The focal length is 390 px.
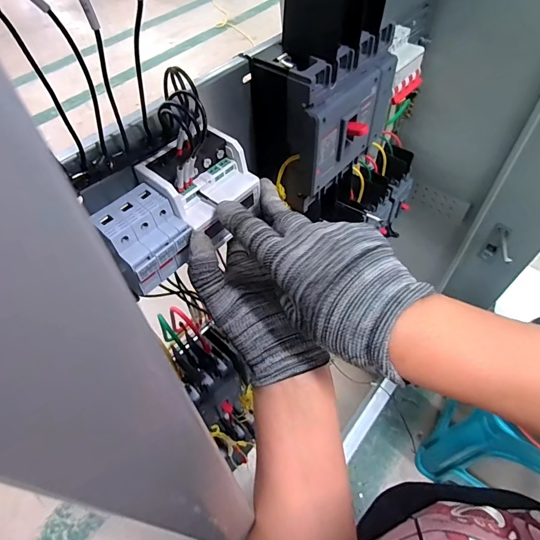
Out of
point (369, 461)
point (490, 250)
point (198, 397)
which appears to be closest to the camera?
point (198, 397)

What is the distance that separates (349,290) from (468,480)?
1211 mm

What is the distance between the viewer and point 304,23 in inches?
12.30

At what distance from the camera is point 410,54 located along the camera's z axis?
17.13 inches

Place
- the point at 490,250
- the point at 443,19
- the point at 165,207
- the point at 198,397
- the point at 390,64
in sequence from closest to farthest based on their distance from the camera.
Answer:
1. the point at 165,207
2. the point at 390,64
3. the point at 198,397
4. the point at 443,19
5. the point at 490,250

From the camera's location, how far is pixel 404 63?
0.428 metres

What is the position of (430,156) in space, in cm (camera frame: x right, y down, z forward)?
(31.9, -22.9, 76.2)

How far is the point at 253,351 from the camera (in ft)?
0.965

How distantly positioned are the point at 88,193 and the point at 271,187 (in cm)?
14.8

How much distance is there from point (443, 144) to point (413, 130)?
0.063 meters

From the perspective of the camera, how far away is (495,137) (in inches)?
25.80

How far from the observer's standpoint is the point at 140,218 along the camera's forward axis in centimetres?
27.9

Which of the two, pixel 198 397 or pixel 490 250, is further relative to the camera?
pixel 490 250

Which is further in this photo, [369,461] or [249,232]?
[369,461]

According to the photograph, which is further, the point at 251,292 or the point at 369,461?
the point at 369,461

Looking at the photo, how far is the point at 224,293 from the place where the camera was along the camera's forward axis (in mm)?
298

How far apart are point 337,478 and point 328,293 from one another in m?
0.161

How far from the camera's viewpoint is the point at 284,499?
0.306 meters

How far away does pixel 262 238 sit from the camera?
25.4cm

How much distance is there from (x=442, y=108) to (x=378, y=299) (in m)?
0.604

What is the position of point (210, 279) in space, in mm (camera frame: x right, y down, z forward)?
(-45, 6, 292)

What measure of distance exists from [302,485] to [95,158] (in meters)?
0.281

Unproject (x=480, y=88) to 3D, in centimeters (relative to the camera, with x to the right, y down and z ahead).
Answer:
(34.8, -30.2, 62.0)
